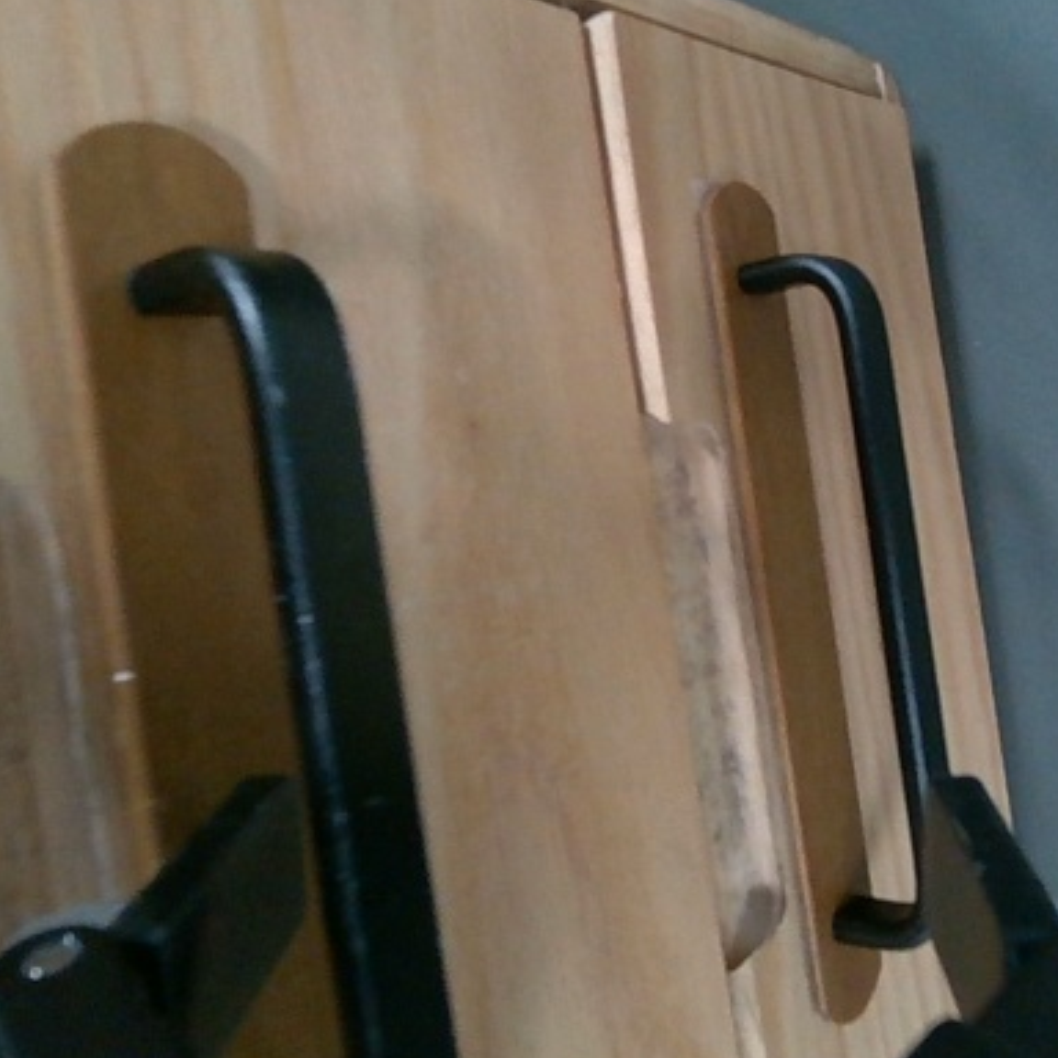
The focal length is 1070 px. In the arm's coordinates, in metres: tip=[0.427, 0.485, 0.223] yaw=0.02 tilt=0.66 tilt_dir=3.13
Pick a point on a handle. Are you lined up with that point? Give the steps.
Handle: pixel (279, 312)
Spot straight below the gripper: (601, 795)
Offset right in the picture ≈ -0.020 m
Offset up in the picture ≈ 0.070 m
Picture right, in the arm's axes = (cos(yaw), sin(yaw)) = (cos(0.02), sin(0.02)) = (1.000, 0.020)
Picture up, in the arm's axes = (-sin(yaw), cos(yaw)) = (-0.020, 1.000)
Move = offset right * picture right + offset up * picture up = -0.020 * (1.000, 0.020) + 0.070 * (-0.020, 1.000) = (-0.021, 0.070) m
Target = tip + move = (0.427, 0.485) + (-0.021, 0.070) = (0.406, 0.555) m
Length of the move = sqrt((-0.021)^2 + 0.070^2) = 0.073 m
Lined up (within 0.02 m)? 0.073 >= 0.02, so no
